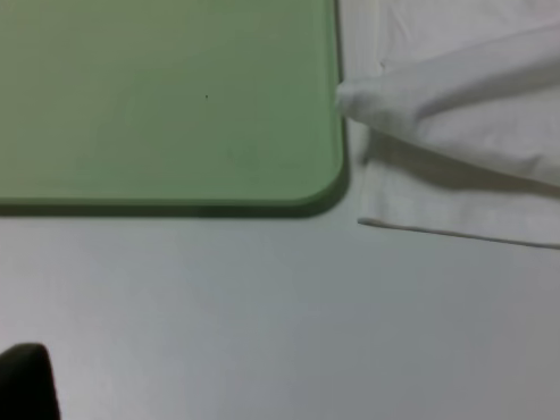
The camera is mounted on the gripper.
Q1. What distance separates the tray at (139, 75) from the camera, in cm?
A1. 44.9 centimeters.

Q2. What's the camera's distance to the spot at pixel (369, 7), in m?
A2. 0.487 meters.

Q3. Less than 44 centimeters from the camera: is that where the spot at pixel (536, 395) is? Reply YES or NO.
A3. YES.

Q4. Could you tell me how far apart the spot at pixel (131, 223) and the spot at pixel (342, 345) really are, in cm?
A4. 13.7 centimeters.

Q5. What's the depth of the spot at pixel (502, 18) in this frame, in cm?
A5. 48.1 centimeters.

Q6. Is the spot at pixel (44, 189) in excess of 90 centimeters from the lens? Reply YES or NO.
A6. NO.

